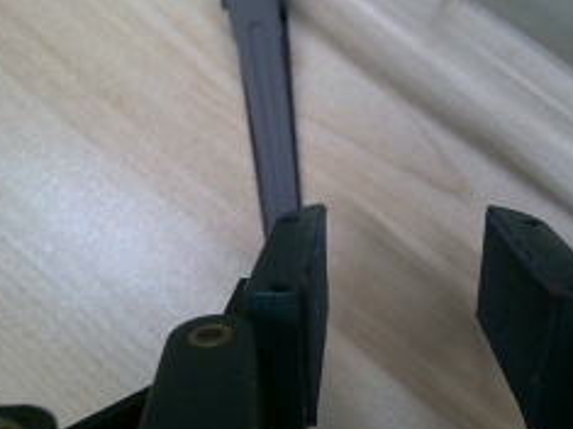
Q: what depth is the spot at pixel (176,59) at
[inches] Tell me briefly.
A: The spot at pixel (176,59) sits about 5.1 inches away.
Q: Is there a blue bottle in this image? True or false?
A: False
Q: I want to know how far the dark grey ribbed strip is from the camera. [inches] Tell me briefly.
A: Maybe 4.7 inches.
